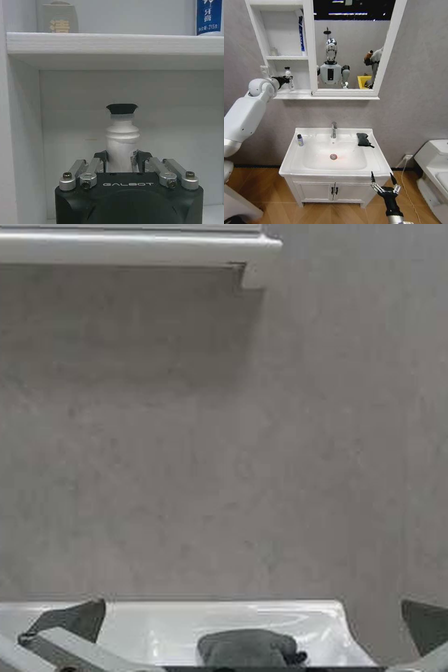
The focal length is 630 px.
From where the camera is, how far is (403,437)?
733 millimetres

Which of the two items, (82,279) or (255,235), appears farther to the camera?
(82,279)

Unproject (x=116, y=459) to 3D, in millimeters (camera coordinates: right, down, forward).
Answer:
(-123, 14, 711)

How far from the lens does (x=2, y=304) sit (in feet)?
2.335

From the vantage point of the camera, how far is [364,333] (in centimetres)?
73.4

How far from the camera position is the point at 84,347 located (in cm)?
71.4

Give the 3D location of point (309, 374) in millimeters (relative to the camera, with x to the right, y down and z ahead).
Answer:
(99, -84, 728)

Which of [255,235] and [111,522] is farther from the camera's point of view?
[111,522]

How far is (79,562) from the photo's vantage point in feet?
2.313

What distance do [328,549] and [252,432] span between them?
0.163 m

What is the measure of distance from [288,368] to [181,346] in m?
0.126

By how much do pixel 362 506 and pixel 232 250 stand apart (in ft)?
1.060

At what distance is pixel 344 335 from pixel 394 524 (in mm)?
229

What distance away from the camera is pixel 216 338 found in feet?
2.372

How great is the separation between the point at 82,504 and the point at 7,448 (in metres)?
0.106

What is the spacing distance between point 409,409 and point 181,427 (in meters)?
0.267

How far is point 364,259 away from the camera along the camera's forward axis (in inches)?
29.02

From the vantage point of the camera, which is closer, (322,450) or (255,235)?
(255,235)

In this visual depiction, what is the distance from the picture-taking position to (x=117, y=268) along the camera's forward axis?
719 millimetres

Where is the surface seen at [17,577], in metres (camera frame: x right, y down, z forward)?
(-0.234, 0.146, 0.701)

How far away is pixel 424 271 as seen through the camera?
741 mm
